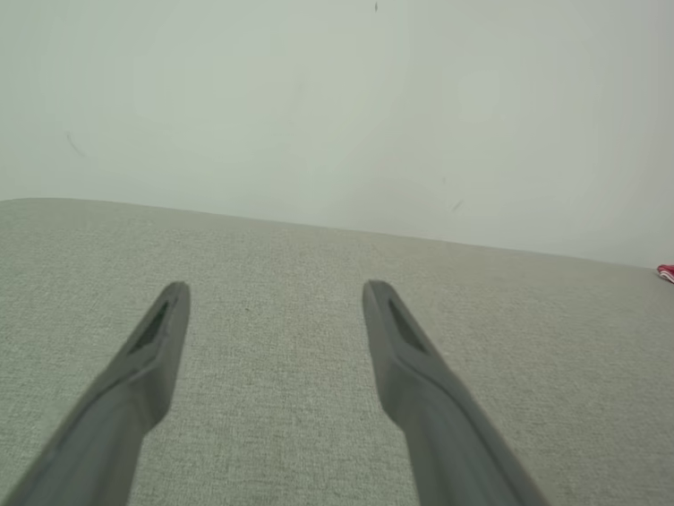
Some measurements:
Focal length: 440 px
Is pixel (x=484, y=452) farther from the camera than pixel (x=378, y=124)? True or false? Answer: False.
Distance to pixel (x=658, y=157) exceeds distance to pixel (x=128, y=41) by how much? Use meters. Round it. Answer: 0.16
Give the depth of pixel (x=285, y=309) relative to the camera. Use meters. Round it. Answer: 0.30
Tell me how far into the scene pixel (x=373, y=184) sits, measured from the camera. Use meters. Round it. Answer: 0.62
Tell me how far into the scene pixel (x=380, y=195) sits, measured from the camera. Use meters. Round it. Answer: 0.63
